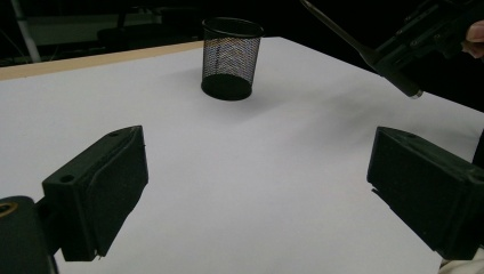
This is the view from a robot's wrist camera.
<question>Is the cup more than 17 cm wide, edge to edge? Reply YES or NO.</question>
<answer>NO.</answer>
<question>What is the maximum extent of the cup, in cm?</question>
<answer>12.5</answer>
